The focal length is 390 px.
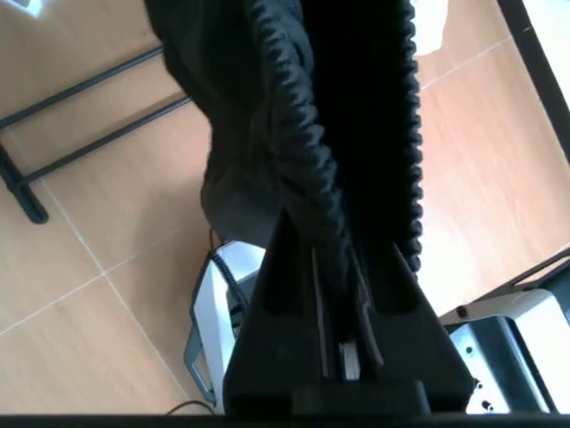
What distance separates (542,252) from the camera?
1.48 m

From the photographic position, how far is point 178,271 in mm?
1220

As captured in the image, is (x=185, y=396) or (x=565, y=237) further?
(x=565, y=237)

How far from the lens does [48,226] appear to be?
1.14 meters

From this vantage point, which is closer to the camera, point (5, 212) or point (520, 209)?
point (5, 212)

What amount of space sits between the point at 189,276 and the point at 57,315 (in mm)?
390

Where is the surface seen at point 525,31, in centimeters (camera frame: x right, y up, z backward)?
(89.2, 67.7, -140.3)

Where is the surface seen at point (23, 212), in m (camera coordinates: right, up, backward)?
(-0.750, 0.006, -1.125)

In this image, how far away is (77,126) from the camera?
1.15 metres

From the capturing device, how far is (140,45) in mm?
1175

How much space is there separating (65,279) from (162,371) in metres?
0.40

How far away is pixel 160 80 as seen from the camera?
3.914 feet

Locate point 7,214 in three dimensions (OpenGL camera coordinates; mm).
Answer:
(-789, -1, -1117)

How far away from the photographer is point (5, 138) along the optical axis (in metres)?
1.11

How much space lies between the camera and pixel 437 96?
4.555ft

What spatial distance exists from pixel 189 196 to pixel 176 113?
0.848 ft

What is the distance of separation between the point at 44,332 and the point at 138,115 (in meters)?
0.69

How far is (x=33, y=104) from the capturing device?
1.12 metres

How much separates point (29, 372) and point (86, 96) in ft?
2.69

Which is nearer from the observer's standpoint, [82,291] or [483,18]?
[82,291]

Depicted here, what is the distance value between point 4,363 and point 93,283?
321mm
